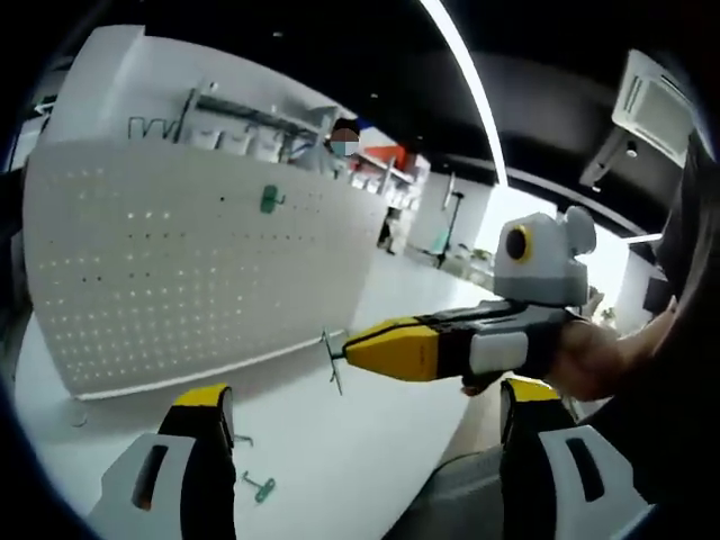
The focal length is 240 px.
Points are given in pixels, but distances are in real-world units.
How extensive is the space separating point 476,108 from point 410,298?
3081mm

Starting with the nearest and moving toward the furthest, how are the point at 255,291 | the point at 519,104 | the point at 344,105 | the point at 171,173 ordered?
the point at 171,173 < the point at 255,291 < the point at 519,104 < the point at 344,105

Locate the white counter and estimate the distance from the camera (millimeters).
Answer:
(338, 450), 293 millimeters

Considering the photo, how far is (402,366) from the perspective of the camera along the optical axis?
0.366 feet

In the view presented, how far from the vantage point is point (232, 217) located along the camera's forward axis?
29.3 cm

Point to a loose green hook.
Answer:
[259, 487]

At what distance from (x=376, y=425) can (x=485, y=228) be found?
17.820 ft

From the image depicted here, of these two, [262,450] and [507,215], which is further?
[507,215]

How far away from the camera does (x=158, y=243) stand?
21.8 cm

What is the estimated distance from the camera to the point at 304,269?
445 millimetres

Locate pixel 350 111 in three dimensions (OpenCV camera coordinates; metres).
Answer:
(-0.204, -2.594, 3.172)

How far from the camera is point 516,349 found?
100 mm

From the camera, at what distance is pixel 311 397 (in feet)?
1.27

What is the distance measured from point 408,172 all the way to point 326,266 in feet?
15.60

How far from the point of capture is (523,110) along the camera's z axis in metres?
1.94

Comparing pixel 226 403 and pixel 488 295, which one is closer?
pixel 226 403

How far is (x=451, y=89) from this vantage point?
2184 mm

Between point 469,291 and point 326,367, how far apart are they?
1.36 meters

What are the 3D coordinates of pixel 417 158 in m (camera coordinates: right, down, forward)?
(1.173, -2.505, 4.611)
